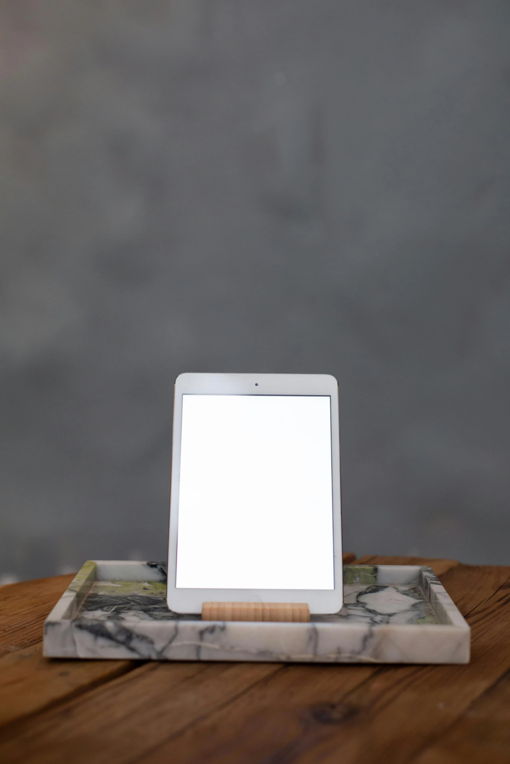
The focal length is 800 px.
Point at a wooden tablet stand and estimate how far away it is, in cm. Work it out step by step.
Position in the image: (256, 611)
Opposite edges: (202, 610), (309, 612)
Span in pixels = sqrt((309 - 202)^2 + (612 - 610)^2) = 107 px
Actual span: about 8.5 cm
Distance = focal length * actual span / span in pixels = 800 * 8.5 / 107 = 63.6 cm
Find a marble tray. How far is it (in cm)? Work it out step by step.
Position in the image: (343, 636)
Opposite edges: (47, 618), (469, 627)
Span in pixels = sqrt((469 - 47)^2 + (627 - 618)^2) = 422 px
Actual span: about 32.2 cm
Distance = focal length * actual span / span in pixels = 800 * 32.2 / 422 = 61.0 cm
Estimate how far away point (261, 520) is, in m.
0.688
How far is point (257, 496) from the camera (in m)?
0.694
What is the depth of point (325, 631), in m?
0.605
